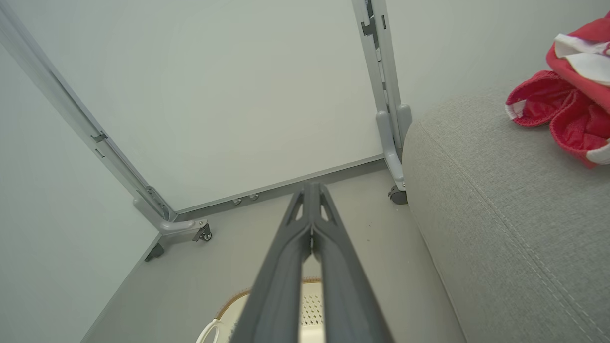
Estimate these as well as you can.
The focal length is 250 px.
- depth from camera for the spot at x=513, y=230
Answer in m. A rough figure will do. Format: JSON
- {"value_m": 0.23}
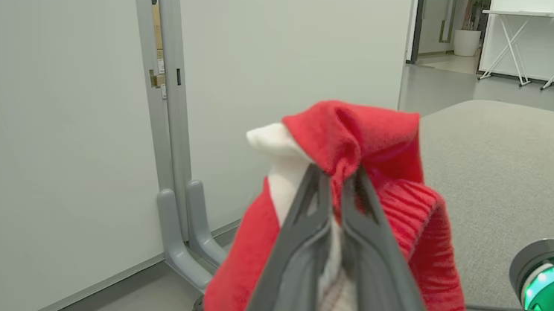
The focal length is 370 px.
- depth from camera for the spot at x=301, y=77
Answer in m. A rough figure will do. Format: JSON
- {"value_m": 1.02}
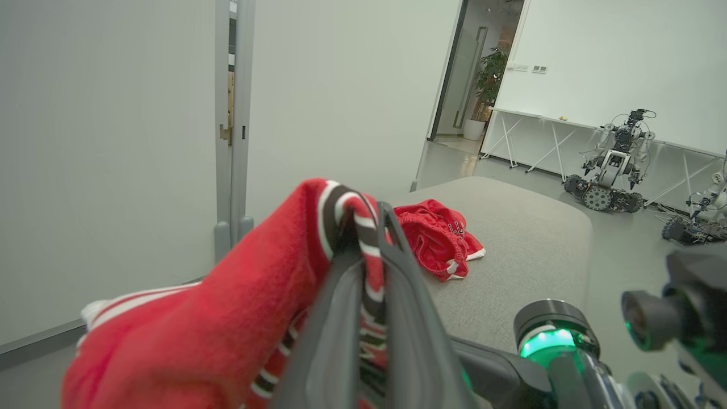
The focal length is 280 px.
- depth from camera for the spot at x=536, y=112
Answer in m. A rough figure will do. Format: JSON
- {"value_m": 3.45}
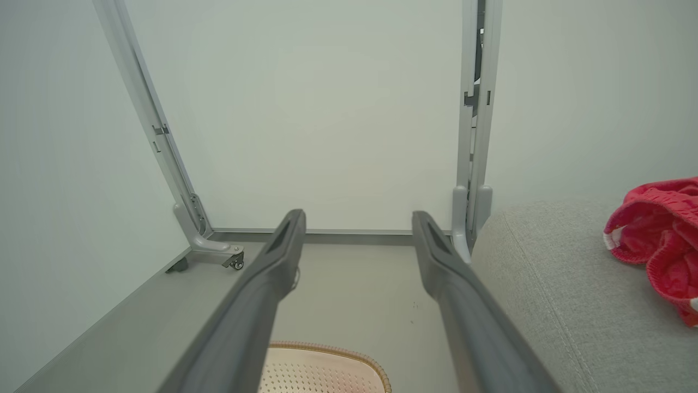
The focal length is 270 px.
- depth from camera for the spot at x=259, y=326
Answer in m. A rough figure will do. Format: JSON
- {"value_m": 0.07}
